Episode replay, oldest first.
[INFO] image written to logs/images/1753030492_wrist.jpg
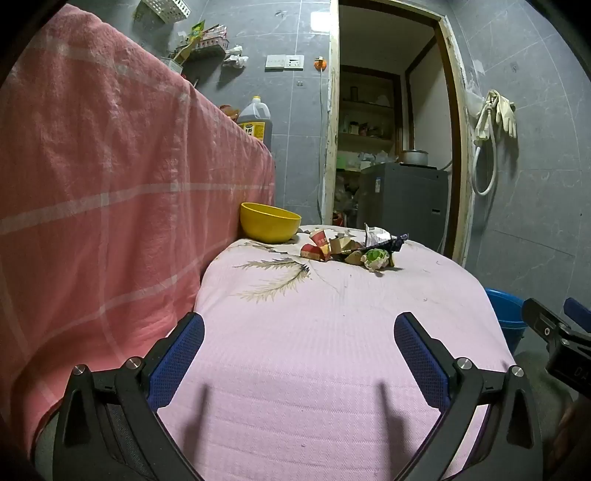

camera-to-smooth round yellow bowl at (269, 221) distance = 43.8 cm
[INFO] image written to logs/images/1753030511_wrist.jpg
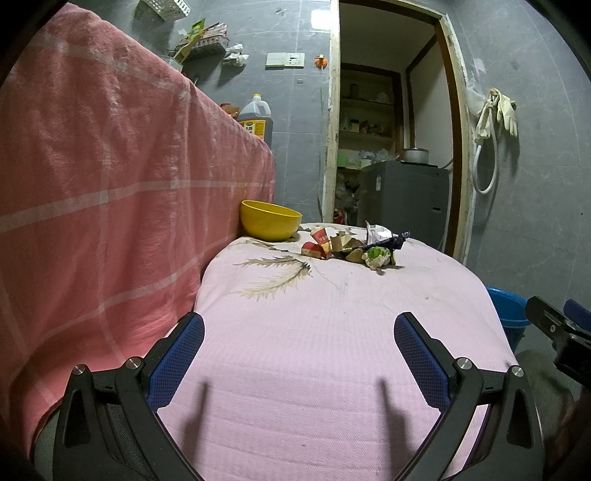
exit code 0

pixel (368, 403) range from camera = 10.4 cm
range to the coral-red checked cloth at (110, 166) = 11.8 cm
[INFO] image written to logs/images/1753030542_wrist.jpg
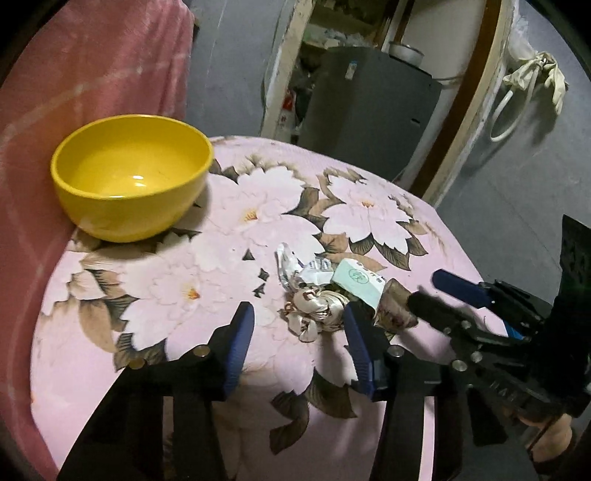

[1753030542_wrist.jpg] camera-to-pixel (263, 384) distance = 10.2 cm
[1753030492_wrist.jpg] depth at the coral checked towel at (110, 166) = 11.9 cm
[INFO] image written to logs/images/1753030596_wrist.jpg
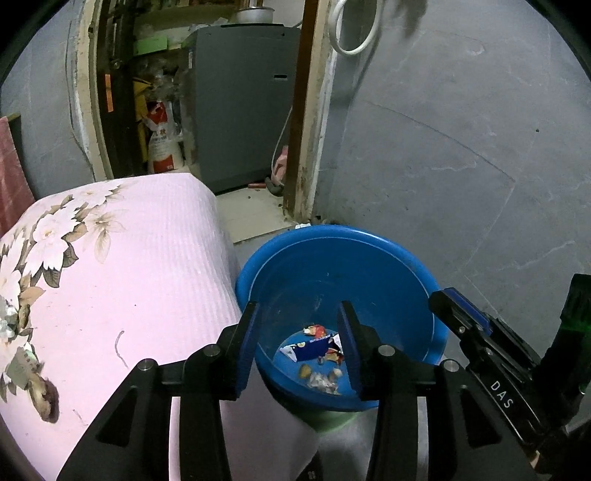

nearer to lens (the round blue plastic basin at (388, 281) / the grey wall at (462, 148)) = the round blue plastic basin
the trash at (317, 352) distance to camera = 44.6 cm
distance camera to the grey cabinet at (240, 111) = 84.9 cm
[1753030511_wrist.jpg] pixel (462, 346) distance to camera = 14.8 cm
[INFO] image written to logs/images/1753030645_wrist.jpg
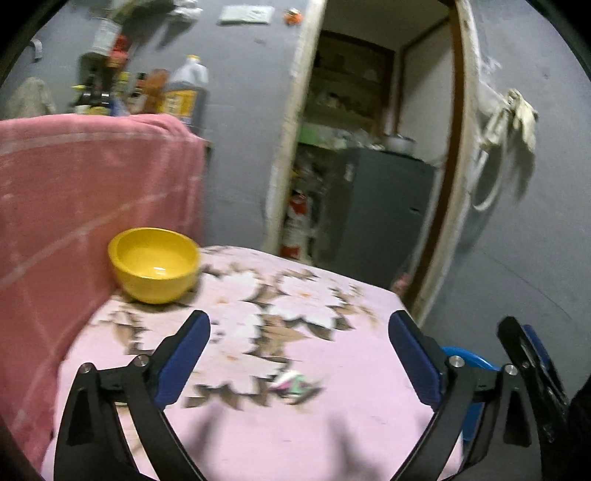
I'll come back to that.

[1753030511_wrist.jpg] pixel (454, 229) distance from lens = 95.3 cm
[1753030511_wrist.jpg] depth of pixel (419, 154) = 127.9 cm
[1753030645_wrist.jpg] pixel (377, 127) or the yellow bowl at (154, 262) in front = the yellow bowl at (154, 262)
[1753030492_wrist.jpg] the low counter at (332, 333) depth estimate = 17.8 cm
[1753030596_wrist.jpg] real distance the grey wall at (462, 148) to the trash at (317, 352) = 58.6 cm
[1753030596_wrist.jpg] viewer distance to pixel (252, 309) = 10.9 cm
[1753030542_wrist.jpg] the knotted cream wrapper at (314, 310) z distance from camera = 12.2 cm
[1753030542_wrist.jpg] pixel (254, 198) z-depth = 20.3 cm
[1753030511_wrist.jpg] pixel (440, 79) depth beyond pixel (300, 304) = 85.0 cm
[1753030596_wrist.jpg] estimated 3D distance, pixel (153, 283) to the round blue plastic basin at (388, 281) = 32.7 cm
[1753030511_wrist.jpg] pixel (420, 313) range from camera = 20.4 cm
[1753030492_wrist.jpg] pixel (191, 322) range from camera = 9.7 cm
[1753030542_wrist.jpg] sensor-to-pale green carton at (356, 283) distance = 13.7 cm
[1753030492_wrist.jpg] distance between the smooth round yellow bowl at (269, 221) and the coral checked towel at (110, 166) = 33.1 cm
